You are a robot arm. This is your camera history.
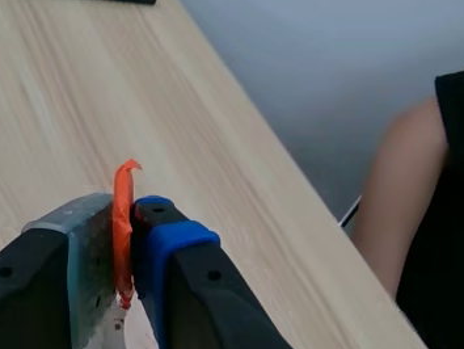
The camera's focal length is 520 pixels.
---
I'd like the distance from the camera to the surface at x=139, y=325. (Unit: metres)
Approx. 0.339 m.
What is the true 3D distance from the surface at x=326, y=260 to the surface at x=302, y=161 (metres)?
Approx. 0.457 m.
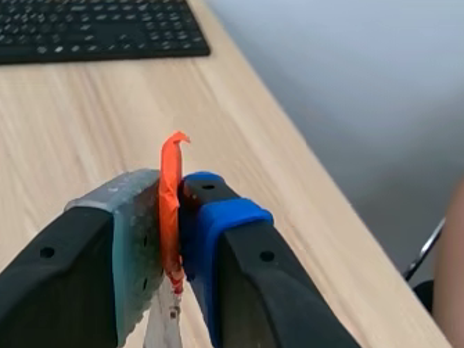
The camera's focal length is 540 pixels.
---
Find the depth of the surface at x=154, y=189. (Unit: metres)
Approx. 0.120 m.
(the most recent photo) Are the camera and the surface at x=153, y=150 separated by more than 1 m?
No.
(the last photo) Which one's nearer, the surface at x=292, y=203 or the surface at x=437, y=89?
The surface at x=292, y=203.
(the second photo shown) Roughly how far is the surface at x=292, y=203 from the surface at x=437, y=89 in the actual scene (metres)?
Approx. 0.362 m.
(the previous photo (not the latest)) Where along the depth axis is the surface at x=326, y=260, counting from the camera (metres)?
Approx. 0.480 m.
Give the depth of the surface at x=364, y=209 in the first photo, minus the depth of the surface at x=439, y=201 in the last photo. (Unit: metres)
-0.233 m.
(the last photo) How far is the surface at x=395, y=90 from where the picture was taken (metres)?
Approx. 0.812 m.
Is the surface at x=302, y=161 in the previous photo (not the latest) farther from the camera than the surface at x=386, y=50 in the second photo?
Yes.
